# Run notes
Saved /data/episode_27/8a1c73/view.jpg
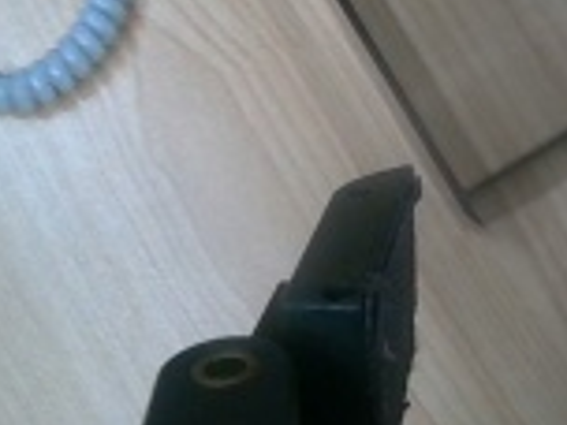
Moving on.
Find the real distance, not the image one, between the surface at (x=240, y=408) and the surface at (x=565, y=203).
~0.129 metres
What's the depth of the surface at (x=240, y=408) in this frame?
~0.069 metres
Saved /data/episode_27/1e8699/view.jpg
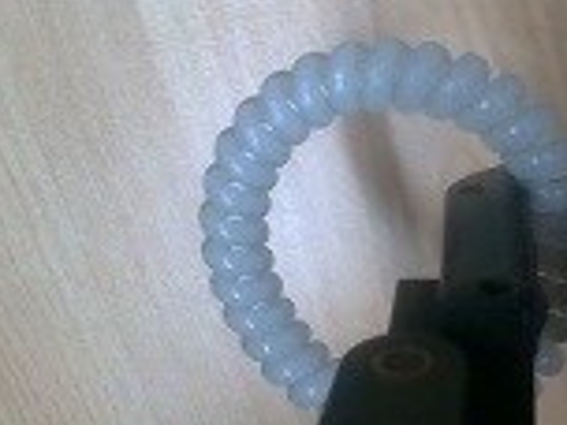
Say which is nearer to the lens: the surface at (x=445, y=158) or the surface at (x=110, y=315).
the surface at (x=445, y=158)
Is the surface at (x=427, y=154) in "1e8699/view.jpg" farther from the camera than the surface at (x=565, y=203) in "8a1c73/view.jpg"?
no
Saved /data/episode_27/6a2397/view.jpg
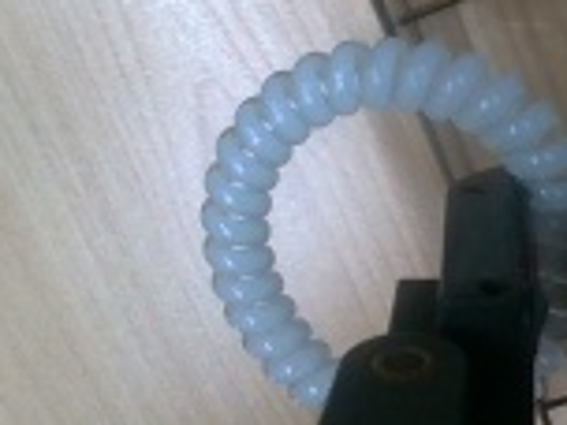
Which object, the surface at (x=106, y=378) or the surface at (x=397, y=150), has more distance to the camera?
the surface at (x=106, y=378)
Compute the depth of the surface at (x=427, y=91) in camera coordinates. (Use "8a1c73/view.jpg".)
~0.183 metres
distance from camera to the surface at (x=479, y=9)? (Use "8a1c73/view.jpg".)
~0.183 metres
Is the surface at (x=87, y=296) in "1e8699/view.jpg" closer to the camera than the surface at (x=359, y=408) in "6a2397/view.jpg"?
no
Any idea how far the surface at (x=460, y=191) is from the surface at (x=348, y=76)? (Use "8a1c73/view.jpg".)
~0.037 metres
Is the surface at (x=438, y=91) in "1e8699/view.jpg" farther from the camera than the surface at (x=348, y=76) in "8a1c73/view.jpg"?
no
